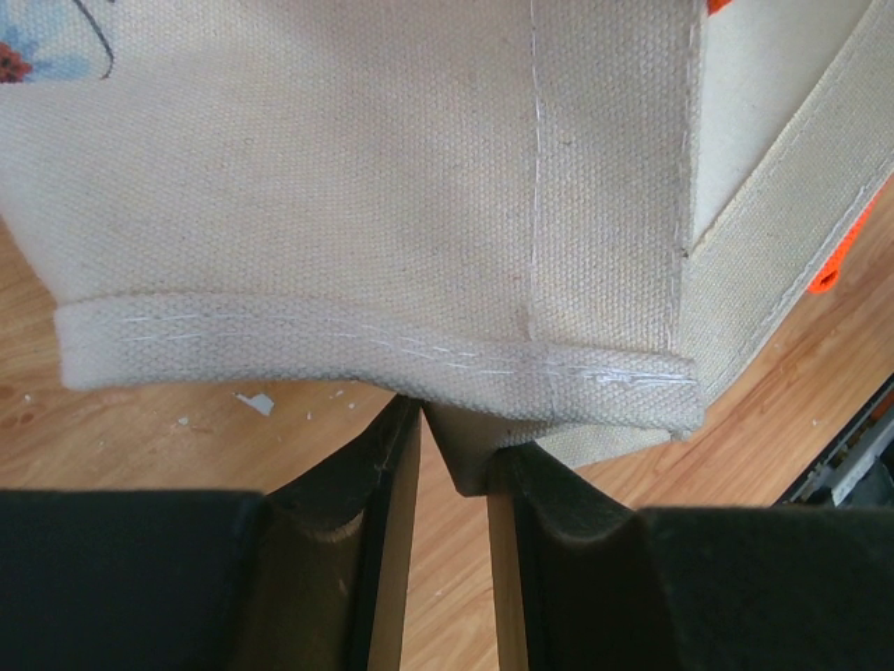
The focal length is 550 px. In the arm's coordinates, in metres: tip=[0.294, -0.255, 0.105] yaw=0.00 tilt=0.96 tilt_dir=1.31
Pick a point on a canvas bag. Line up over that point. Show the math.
Canvas bag: at (449, 203)
Where the gripper would land: (452, 408)
Error right in the picture: about -0.019 m
Error up in the picture: about 0.041 m
Picture right, in the arm's axes = (cos(yaw), sin(yaw)) = (cos(0.00), sin(0.00)) = (1.000, 0.000)
Picture up, in the arm's axes = (-sin(yaw), cos(yaw)) = (0.000, 1.000)
Move = error right * picture right + error up * picture up = -0.019 * (1.000, 0.000) + 0.041 * (0.000, 1.000) = (-0.019, 0.041) m
Goal = tip + move = (0.294, -0.255) + (-0.019, 0.041) = (0.275, -0.214) m
Length of the move = sqrt((-0.019)^2 + 0.041^2) = 0.045 m
Already lined up (within 0.02 m)? 0.045 >= 0.02, so no
